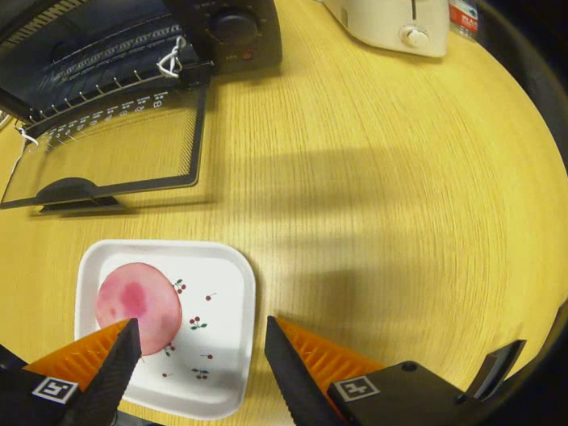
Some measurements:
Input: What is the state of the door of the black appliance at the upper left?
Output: The door is open.
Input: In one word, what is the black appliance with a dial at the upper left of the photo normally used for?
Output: Heating
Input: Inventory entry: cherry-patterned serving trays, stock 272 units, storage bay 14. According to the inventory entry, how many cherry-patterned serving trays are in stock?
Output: 272 units
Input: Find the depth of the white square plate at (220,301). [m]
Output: about 0.168 m
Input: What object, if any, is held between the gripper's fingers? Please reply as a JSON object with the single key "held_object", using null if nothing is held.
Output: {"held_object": null}
